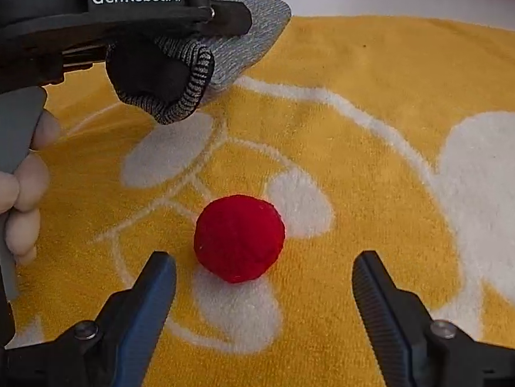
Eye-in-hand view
0.7 in of clearance, enough for the small red pom-pom? Reply YES or NO. Answer: NO
How far from the camera would you say the small red pom-pom is? Answer in inches. Answer: approx. 6 in
